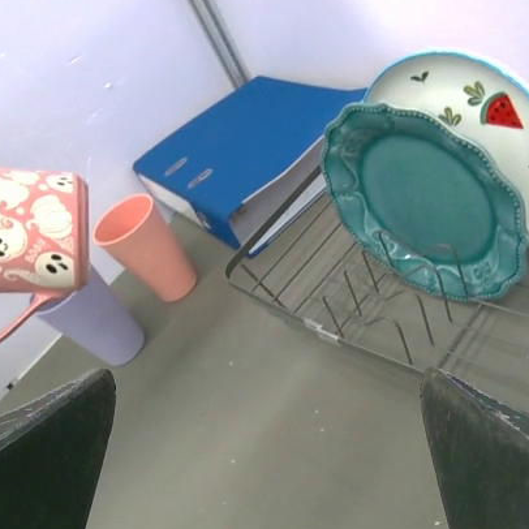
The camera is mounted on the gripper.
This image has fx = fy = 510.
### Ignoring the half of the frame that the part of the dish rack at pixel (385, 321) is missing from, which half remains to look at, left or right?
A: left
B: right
B

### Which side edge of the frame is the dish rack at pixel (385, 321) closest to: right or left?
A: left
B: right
B

